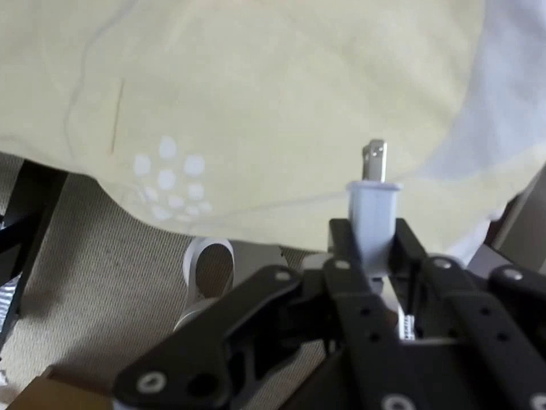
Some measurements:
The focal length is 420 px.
depth from camera for the grey-tan floor @ 89,285
[m] Answer in a sentence.
I'd say 1.086 m.
Is the white plug @ 372,213 less than 0.08 m away from where the picture was taken? True or false?
False.
How much distance separates the camera from the spot at pixel 15,309 in m? Tell me briefly.
Somewhere near 1.011 m.
